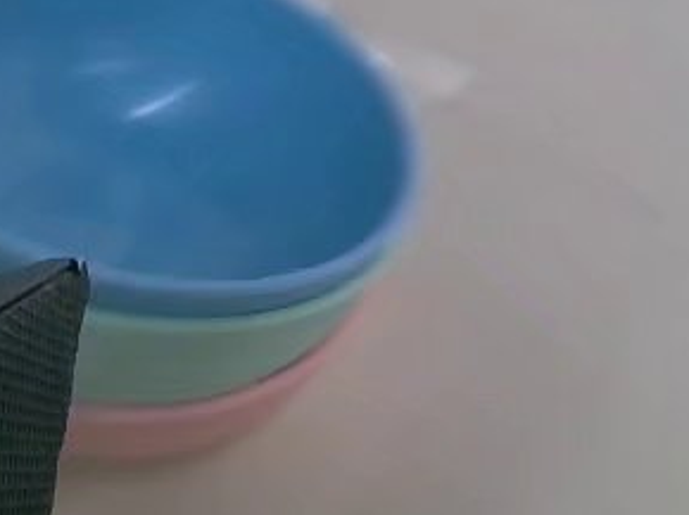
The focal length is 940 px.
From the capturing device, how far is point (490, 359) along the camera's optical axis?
11.73 inches

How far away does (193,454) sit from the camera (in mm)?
244

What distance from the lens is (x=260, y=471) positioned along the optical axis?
0.812 feet

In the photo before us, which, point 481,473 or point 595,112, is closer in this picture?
point 481,473

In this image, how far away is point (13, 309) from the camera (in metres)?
0.081

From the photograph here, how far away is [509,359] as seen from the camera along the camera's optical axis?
30.0 centimetres

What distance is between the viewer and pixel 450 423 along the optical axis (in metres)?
0.277

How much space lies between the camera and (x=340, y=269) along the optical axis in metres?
0.206

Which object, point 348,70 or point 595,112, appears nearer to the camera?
point 348,70

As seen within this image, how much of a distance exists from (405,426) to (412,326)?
3.9 cm

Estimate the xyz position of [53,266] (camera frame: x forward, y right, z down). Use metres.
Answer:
(0.097, -0.030, 0.001)

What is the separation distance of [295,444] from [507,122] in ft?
0.675

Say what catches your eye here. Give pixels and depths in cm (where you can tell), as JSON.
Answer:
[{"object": "blue bowl", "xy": [127, 126]}, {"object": "pink bowl", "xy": [193, 418], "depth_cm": 23.3}, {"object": "green bowl", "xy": [169, 340]}]

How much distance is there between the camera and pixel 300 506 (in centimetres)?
24.5

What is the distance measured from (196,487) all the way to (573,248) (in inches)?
7.08

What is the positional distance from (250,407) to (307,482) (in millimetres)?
25

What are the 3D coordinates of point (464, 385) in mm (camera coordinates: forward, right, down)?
(288, 36, 38)
